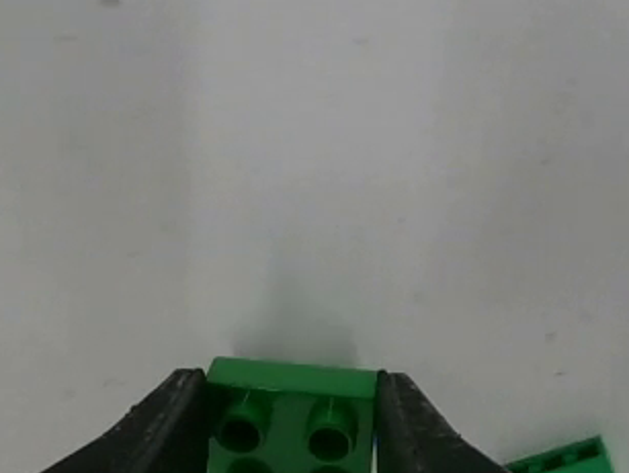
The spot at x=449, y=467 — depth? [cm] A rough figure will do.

9

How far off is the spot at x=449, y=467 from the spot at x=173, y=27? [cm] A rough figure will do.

10

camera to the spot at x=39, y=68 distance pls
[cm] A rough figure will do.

16

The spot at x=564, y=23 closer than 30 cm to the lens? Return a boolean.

True

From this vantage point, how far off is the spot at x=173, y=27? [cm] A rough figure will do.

15

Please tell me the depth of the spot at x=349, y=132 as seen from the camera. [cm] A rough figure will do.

15

